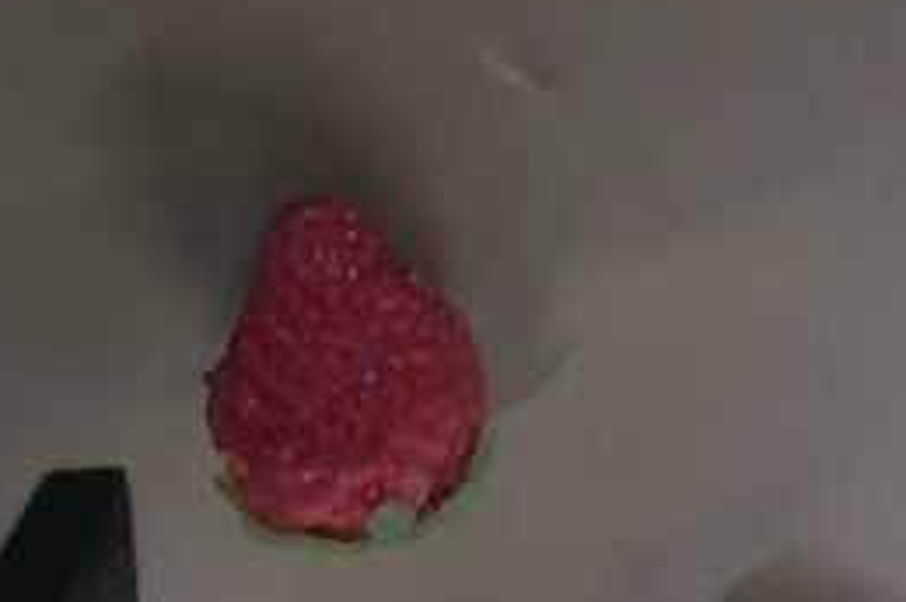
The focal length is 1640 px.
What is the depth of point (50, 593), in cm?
12.2
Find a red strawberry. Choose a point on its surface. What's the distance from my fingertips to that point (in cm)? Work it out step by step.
Where the fingertips would meet: pixel (617, 511), depth: about 15.9 cm
Red strawberry: pixel (344, 390), depth: about 16.9 cm
Ahead = object depth - fingertip depth = 16.9 - 15.9 = 1.0 cm
Right of the fingertips: about -2.8 cm
Down from the fingertips: about -1.0 cm
Distance = sqrt(ahead^2 + right^2 + down^2) = sqrt(1.0^2 + (-2.8)^2 + (-1.0)^2) = 3.1 cm
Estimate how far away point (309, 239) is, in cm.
17.8
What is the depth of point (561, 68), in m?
0.174
